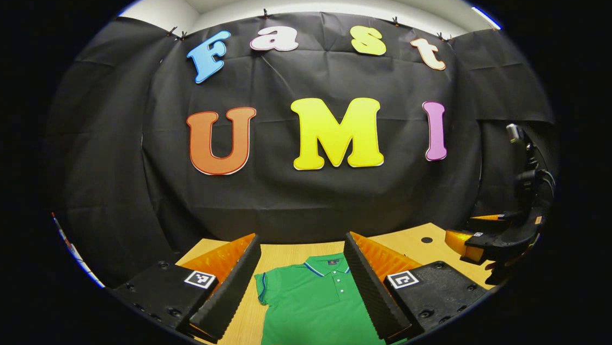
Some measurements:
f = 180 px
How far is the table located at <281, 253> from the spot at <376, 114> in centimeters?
roughly 68.7cm
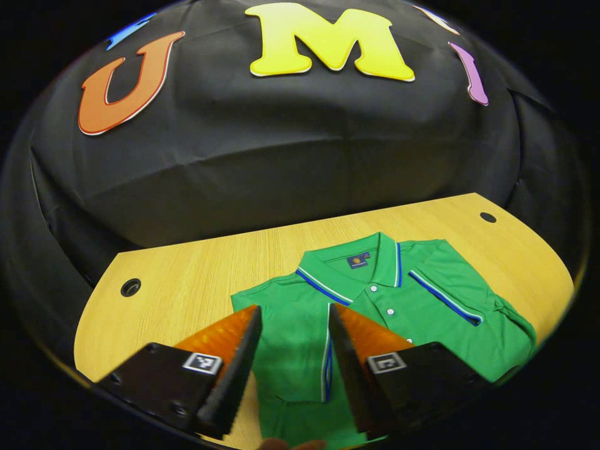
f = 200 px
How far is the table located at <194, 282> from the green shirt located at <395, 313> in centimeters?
roughly 28.8cm
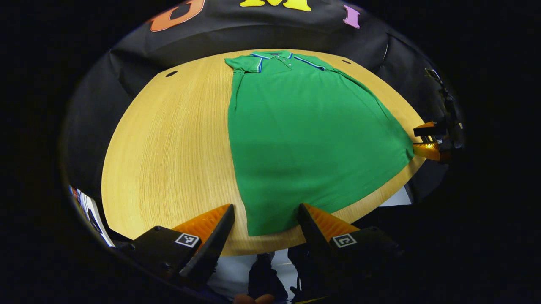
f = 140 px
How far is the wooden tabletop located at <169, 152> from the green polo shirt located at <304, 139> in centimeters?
roughly 19.6cm
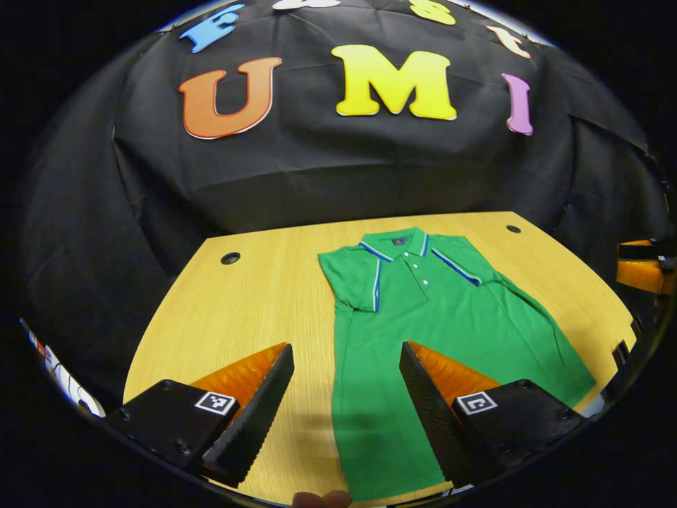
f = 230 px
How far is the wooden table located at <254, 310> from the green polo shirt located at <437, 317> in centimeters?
roughly 29.0cm
